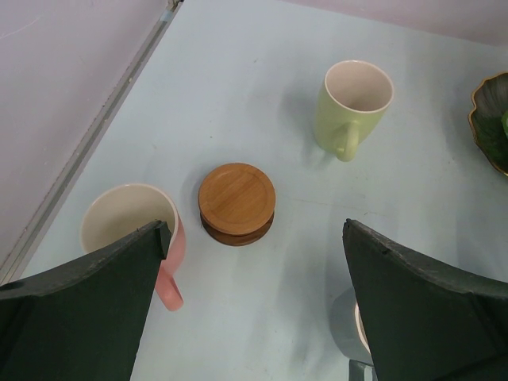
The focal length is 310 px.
If the pink mug at pixel (128, 206) were nudged slightly to the right from the camera's view, would the pink mug at pixel (128, 206) and the yellow-green mug at pixel (355, 98) end up closer together or further apart?
closer together

Of the two sideways gaps around the yellow-green mug at pixel (355, 98), is the gap to the left border the smaller one?
no

Which half, top or bottom, does the pink mug at pixel (128, 206) occupy after the frame is given a three-quarter turn anticlockwise?
top

If the photo is rotated 90 degrees clockwise, which ends up farther left: the pink mug at pixel (128, 206) or the yellow-green mug at pixel (355, 98)?
the pink mug

